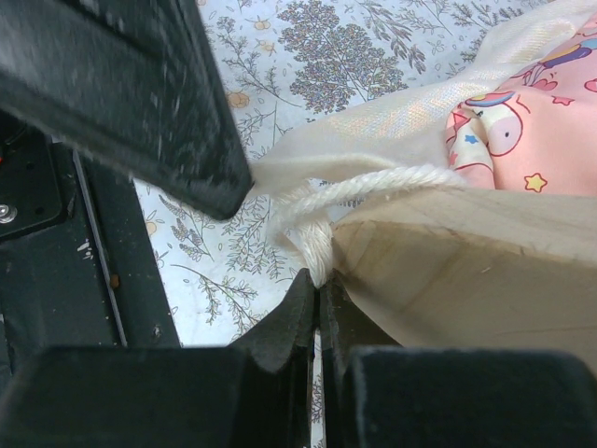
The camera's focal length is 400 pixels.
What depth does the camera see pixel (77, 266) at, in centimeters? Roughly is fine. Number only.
29

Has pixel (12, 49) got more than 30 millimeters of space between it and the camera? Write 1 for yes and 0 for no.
1

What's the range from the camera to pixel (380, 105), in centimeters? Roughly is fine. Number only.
17

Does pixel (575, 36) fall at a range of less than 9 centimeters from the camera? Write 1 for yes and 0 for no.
0

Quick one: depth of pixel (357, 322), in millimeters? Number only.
91

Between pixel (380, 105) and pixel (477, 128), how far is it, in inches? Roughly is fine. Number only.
2

